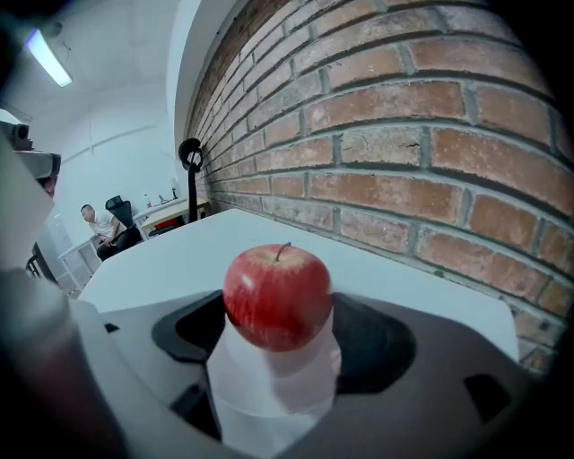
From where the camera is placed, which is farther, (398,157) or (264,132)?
(264,132)

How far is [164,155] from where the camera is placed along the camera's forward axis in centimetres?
166.2

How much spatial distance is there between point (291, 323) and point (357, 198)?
19.3cm

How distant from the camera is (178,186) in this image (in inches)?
76.77

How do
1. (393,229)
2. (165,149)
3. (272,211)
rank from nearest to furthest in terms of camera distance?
1. (393,229)
2. (272,211)
3. (165,149)

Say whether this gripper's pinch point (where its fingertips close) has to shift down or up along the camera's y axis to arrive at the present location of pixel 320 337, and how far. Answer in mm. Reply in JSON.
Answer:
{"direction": "down", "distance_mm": 47}

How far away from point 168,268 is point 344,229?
358 mm

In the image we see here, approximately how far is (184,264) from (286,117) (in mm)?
360

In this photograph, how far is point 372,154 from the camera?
147 mm

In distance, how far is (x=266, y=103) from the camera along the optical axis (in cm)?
24.0

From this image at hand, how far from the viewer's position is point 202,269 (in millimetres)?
221

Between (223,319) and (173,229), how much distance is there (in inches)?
20.69

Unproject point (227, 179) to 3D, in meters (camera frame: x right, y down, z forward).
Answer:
(-0.249, -0.223, 0.568)

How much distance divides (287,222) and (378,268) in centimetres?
23.0

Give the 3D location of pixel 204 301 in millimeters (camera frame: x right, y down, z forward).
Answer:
(-42, 39, 62)

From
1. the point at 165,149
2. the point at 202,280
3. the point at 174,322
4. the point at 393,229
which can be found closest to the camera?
the point at 174,322

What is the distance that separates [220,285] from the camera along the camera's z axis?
18.2 centimetres

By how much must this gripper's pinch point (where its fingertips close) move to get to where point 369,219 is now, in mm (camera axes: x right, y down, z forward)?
(138, -68, 78)

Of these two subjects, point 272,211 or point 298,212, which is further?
point 272,211

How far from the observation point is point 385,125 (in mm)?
119

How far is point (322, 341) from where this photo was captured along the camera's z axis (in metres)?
0.10

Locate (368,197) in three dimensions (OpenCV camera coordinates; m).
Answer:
(0.124, -0.045, 0.175)

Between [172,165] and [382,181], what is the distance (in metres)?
2.78

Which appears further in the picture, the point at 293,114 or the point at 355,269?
the point at 293,114

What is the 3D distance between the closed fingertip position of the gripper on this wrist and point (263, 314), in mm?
50

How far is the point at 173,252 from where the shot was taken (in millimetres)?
289

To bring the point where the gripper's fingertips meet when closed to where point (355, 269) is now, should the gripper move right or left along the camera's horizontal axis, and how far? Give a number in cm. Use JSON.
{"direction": "right", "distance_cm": 11.2}
